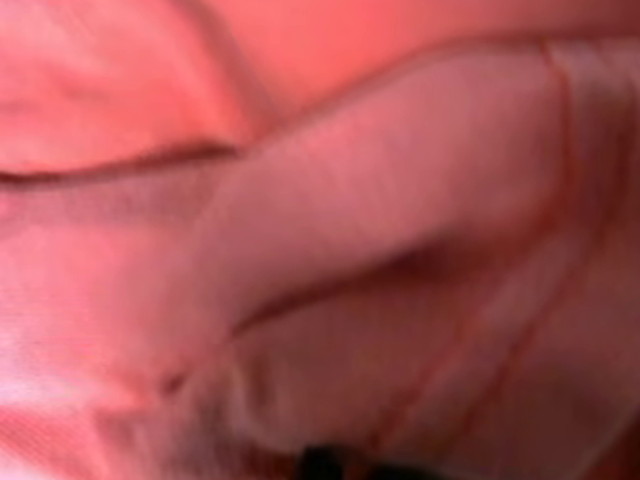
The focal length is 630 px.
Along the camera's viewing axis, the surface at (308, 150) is eighty-nine millimetres out.
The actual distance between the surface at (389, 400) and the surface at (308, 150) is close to thirty-eight millimetres.
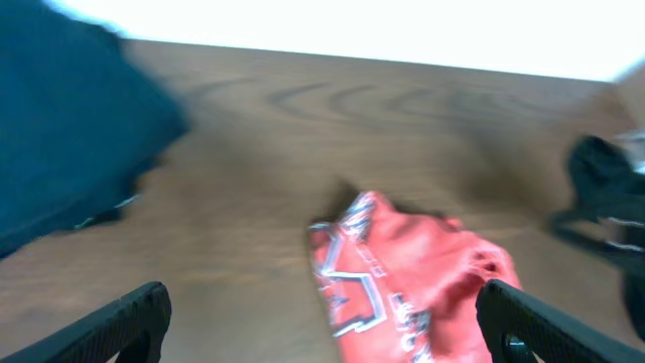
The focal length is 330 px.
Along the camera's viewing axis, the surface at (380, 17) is five hundred eleven millimetres out.
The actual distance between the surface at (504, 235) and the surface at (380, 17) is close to three hundred ninety-two millimetres.
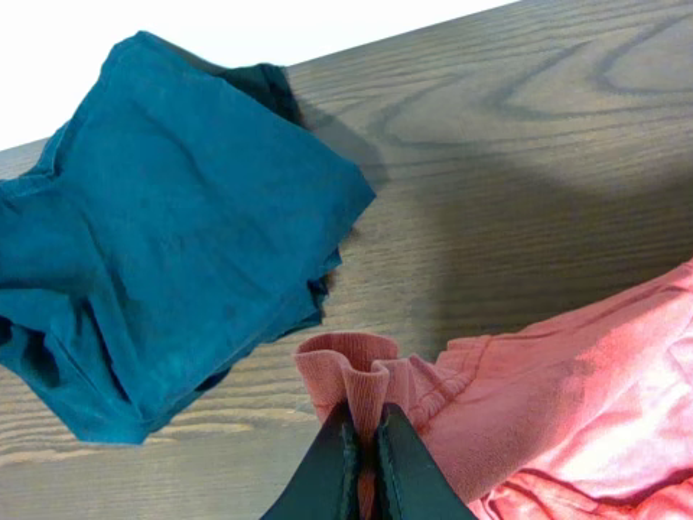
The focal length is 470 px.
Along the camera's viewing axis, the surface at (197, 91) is four hundred millimetres out.
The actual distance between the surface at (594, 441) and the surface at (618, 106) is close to two hundred eighty millimetres.
